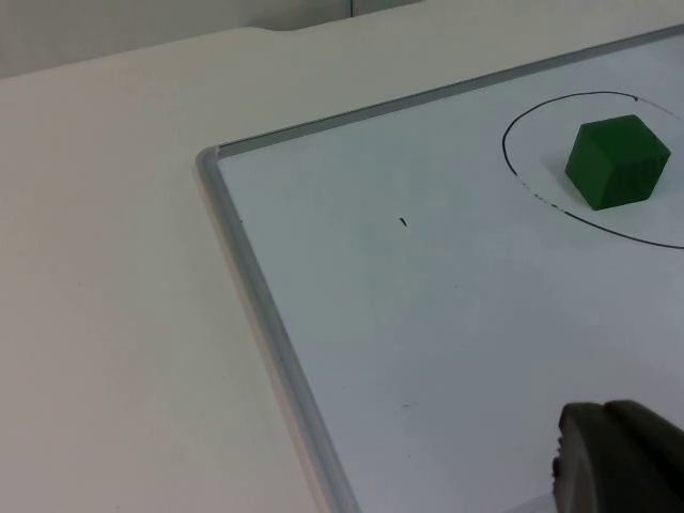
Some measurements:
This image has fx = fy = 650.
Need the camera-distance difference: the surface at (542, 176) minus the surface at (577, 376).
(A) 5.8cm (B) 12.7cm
(B)
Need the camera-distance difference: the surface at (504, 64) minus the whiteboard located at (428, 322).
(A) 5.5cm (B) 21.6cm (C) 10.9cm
(B)
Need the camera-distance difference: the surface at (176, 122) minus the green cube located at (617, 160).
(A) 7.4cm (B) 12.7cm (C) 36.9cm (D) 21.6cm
(B)
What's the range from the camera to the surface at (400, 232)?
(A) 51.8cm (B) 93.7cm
(A)
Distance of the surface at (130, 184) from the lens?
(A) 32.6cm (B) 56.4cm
(B)
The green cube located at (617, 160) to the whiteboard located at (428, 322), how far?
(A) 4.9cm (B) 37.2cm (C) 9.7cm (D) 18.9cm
(D)
